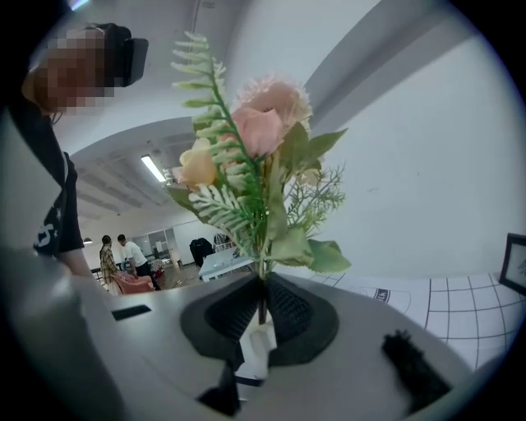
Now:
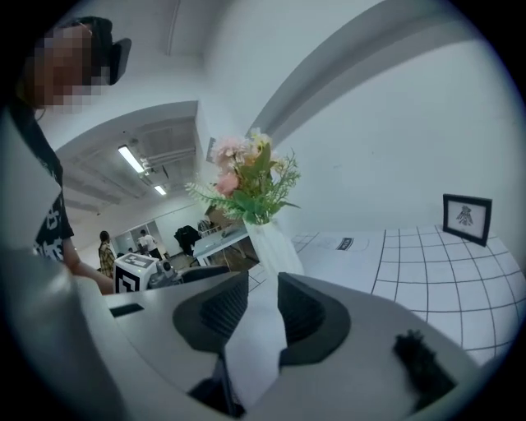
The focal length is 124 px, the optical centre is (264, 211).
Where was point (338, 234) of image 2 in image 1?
[370, 281]
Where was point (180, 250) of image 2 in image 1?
[192, 260]
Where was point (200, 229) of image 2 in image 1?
[215, 241]
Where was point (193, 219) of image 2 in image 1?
[210, 231]
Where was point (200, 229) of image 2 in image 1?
[215, 242]
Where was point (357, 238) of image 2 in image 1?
[394, 292]
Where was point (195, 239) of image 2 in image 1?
[207, 253]
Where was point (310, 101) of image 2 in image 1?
[337, 109]
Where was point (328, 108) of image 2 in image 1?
[360, 117]
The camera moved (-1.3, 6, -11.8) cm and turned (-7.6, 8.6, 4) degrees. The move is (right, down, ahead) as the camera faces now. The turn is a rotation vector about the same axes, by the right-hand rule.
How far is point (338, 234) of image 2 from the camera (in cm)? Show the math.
Match in image 1: (370, 281)
Lens distortion: too large to triangulate
Estimated depth ≈ 49.6 cm
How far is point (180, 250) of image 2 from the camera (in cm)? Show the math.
Match in image 1: (192, 260)
Lens distortion: too large to triangulate
Estimated depth ≈ 464.0 cm
